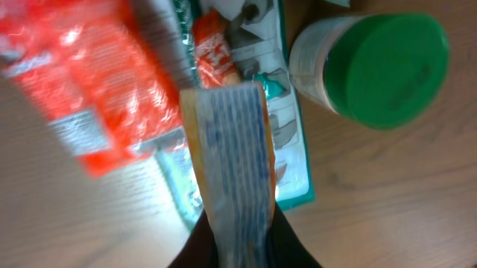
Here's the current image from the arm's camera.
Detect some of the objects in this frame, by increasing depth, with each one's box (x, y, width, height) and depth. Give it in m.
1. jar with green lid: [289, 14, 160, 115]; 0.136 m
2. red plastic packet: [10, 0, 171, 176]; 0.152 m
3. red plastic packet: [192, 10, 48, 79]; 0.171 m

